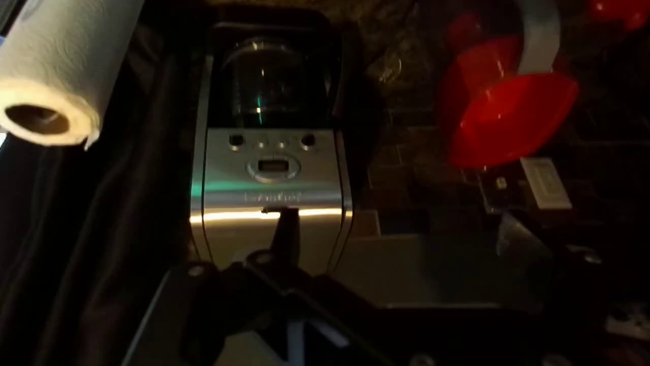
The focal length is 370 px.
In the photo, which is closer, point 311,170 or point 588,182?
point 311,170

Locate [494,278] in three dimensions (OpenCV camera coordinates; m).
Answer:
(0.291, 0.164, 0.650)

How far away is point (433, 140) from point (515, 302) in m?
0.336

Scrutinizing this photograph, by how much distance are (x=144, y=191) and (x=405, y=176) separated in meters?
0.455

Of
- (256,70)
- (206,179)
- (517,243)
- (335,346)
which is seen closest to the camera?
(335,346)

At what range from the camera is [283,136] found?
1.652 feet

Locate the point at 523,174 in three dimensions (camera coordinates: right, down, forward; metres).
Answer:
(0.396, -0.020, 0.753)

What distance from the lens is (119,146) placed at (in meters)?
0.576

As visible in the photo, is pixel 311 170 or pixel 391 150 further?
pixel 391 150

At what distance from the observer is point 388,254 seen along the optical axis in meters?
0.649

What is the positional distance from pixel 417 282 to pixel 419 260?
4.0 centimetres

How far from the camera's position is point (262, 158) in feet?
1.584

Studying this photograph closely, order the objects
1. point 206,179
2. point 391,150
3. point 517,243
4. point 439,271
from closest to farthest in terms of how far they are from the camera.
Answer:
point 517,243 → point 206,179 → point 439,271 → point 391,150

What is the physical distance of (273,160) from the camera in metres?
0.483

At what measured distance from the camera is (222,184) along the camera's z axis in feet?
1.498

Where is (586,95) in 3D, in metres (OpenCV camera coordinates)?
(0.610, -0.211, 0.879)

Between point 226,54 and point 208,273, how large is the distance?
515 millimetres

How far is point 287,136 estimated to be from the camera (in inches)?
19.88

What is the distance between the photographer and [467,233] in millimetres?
683

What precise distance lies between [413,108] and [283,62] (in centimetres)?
35.4

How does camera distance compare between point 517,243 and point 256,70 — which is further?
point 256,70

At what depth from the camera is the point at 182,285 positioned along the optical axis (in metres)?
0.102

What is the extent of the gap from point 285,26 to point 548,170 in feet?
1.952
